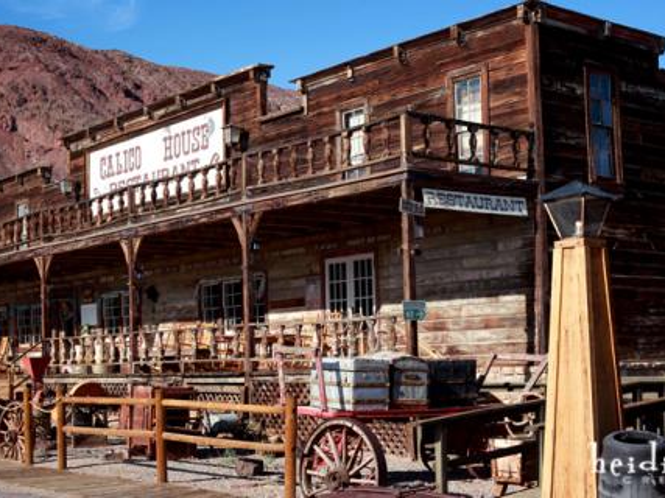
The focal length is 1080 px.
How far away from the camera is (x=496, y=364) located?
16195mm

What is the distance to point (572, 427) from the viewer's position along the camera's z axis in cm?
690

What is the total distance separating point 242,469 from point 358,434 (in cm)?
299

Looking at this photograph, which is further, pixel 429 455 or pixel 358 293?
pixel 358 293

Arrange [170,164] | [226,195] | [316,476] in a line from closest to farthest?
[316,476] < [226,195] < [170,164]

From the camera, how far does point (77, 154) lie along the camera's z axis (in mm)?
29757

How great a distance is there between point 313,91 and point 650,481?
15.7m

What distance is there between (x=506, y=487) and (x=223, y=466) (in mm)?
4295

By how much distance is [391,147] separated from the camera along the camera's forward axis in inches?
777

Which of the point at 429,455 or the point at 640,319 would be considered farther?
the point at 640,319

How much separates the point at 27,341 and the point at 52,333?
10.2 feet

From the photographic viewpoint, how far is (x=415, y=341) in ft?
48.9

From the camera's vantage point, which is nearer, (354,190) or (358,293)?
(354,190)

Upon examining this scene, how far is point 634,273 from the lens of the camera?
18.5 m

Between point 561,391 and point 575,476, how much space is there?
54cm

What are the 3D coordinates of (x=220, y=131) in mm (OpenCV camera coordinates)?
(-2480, -2600, 23950)

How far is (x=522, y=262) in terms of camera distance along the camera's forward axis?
17282mm

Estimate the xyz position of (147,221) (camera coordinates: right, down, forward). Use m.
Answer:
(-3.63, -0.53, 21.18)

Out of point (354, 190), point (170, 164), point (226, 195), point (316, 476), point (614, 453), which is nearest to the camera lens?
point (614, 453)

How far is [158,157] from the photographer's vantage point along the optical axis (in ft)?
85.6

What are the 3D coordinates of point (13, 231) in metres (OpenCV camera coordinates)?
(-7.99, -0.45, 27.02)

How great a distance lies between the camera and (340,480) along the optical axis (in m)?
10.4

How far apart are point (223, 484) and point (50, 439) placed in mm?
5560
